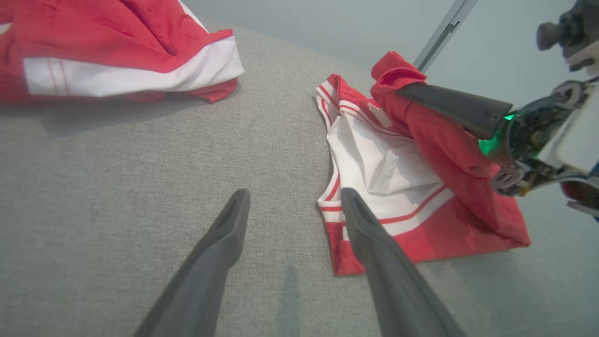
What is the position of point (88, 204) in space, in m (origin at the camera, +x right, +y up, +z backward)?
(-0.117, -0.023, -0.127)

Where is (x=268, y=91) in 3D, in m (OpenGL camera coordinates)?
(-0.030, 0.076, -0.247)

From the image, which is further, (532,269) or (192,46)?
(532,269)

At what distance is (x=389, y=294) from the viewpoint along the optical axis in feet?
0.203

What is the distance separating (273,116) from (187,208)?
115mm

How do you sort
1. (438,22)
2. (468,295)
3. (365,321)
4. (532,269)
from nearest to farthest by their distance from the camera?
(365,321), (468,295), (532,269), (438,22)

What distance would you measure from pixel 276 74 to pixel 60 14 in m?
0.193

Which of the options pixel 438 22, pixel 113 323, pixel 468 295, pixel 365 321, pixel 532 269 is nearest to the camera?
pixel 113 323

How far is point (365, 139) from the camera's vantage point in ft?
0.675

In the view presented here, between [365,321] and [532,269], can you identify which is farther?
[532,269]

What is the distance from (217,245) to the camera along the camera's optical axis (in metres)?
0.076

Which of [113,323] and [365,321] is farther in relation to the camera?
[365,321]

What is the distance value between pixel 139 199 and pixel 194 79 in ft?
0.315

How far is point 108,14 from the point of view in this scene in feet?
0.501

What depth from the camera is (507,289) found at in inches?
8.21

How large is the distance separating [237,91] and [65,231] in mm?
165

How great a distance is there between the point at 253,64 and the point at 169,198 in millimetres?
198

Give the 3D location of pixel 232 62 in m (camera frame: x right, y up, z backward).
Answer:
(-0.054, 0.086, -0.196)

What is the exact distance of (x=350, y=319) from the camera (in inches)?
5.73

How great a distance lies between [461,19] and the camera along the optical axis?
0.675m

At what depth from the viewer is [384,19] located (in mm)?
649

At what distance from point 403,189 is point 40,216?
23.9 cm

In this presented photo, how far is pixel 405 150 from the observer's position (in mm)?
206
